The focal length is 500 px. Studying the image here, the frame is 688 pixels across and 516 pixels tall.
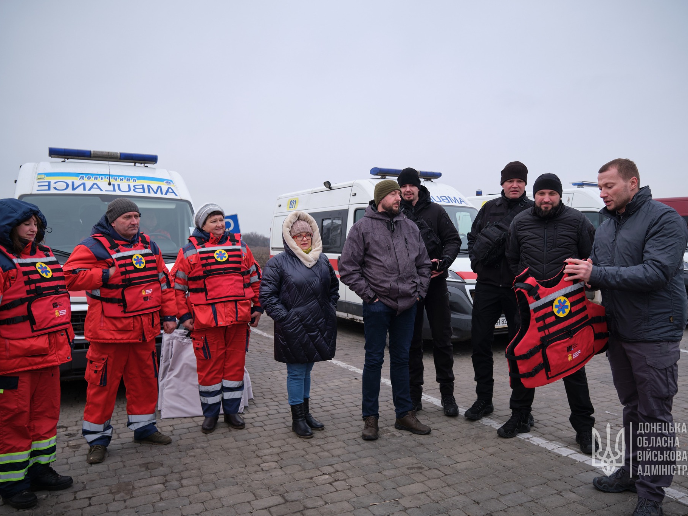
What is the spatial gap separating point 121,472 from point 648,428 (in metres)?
3.58

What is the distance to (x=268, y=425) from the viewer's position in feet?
15.2

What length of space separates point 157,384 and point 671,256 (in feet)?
12.8

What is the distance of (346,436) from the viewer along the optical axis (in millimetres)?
4349

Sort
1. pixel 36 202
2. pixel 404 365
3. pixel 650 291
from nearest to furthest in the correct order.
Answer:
pixel 650 291
pixel 404 365
pixel 36 202

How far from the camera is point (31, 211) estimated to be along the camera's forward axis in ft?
11.2

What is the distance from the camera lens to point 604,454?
3767 mm

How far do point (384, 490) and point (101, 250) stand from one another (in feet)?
9.19

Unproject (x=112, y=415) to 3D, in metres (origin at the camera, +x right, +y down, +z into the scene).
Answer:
(-2.13, 1.45, 4.66)

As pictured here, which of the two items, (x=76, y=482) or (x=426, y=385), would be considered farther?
(x=426, y=385)

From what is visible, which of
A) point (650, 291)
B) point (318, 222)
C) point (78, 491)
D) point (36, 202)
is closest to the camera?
point (650, 291)

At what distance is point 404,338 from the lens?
14.3 feet

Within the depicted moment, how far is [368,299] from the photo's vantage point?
418 centimetres

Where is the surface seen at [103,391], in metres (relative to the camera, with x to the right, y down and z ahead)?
(-1.89, 1.05, 3.98)

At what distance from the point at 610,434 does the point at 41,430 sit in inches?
173

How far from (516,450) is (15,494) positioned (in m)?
3.53

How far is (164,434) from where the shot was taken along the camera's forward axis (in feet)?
14.4

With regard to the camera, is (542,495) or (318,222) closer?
(542,495)

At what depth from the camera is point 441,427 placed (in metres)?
4.49

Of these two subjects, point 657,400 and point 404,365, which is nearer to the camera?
point 657,400

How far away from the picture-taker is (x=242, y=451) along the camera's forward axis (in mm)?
4056

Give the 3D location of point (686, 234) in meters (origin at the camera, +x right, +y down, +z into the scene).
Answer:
(2.02, -0.14, 2.88)

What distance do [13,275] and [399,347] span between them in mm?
2922
